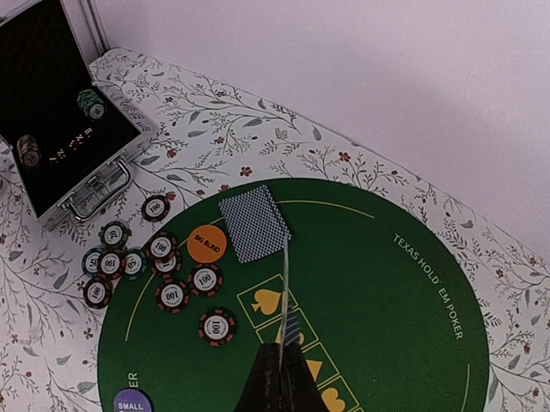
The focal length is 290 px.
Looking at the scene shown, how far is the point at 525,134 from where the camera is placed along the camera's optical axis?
25.3cm

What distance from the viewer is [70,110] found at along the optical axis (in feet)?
1.38

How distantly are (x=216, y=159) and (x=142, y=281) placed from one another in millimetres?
195

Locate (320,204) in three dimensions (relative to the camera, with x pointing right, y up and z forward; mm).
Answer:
(58, 0, 376)

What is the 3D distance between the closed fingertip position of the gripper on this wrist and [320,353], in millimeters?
226

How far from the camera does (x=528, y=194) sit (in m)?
0.30

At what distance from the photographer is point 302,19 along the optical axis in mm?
321

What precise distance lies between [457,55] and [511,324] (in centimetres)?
36.4

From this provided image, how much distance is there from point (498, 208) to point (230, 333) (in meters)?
0.41

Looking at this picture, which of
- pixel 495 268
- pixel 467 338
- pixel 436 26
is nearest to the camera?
pixel 436 26

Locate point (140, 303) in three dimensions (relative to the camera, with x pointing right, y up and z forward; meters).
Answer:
(-0.156, -0.114, 0.300)

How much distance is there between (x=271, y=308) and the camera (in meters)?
0.31

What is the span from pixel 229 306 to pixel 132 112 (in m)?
0.37

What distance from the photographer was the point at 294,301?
31.4 centimetres

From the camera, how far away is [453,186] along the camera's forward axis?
0.38 metres

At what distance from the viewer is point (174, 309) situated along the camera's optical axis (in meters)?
0.30

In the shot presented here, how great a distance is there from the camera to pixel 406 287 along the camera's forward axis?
0.33m

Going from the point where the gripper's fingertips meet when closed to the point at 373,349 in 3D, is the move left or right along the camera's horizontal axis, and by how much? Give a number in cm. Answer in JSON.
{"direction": "right", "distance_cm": 10.7}

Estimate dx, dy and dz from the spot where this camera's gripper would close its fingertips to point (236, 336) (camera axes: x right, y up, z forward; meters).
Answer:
(-0.044, -0.089, 0.198)

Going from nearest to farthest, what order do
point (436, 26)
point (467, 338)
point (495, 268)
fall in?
point (436, 26)
point (467, 338)
point (495, 268)

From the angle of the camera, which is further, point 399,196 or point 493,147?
point 399,196

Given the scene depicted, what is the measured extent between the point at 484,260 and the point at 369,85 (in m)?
0.30

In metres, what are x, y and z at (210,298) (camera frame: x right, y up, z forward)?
(-0.073, -0.105, 0.310)

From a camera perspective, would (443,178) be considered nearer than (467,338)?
No

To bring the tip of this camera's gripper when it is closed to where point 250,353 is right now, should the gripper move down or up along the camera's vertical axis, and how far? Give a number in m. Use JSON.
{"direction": "down", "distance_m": 0.106}

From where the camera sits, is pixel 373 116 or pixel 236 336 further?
pixel 373 116

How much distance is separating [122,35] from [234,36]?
340mm
